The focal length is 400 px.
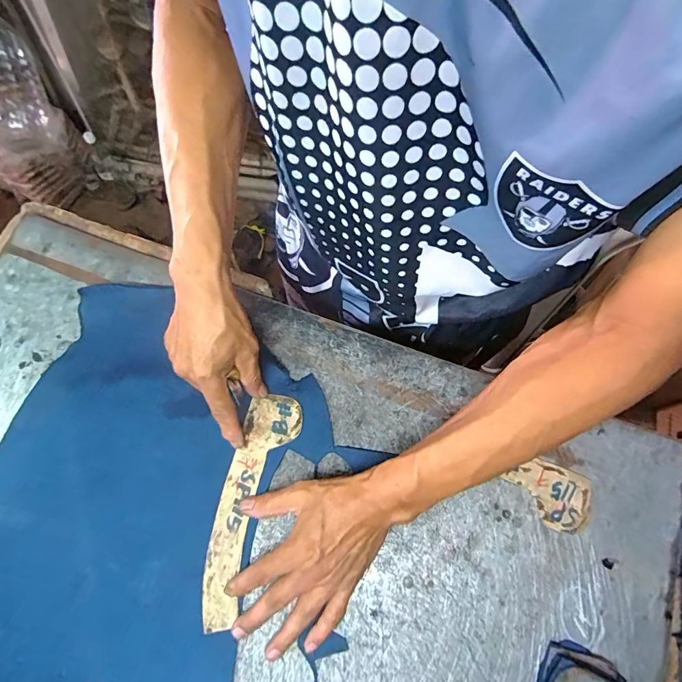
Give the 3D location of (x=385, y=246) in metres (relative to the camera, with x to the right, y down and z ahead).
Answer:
(0.035, -0.074, 0.313)

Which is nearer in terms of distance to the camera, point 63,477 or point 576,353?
point 576,353

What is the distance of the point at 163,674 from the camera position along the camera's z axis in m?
0.35

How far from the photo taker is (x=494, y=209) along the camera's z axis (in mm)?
257

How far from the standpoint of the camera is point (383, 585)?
1.206 ft

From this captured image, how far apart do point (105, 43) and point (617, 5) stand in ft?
6.42

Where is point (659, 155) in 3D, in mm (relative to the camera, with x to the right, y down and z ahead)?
(132, -77, 167)

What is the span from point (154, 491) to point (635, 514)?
461mm

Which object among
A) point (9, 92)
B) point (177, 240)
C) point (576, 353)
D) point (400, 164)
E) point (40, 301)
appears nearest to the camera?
point (400, 164)

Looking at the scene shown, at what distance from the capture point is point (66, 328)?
43.6cm

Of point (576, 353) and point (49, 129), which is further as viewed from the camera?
point (49, 129)

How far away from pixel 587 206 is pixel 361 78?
5.25 inches

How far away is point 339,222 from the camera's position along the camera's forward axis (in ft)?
1.10

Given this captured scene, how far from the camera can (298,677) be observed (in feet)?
1.13

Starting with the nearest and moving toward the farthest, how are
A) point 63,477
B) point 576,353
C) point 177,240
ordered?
point 576,353
point 177,240
point 63,477

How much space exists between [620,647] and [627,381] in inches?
10.27

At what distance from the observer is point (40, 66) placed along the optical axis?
53.07 inches

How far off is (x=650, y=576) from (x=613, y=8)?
43.9cm

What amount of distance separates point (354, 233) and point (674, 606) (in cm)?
43.1

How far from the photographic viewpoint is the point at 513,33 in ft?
0.53

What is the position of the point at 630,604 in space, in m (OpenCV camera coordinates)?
(0.258, 0.234, 0.359)

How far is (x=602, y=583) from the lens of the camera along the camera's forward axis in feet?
1.20

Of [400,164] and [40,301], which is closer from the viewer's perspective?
[400,164]
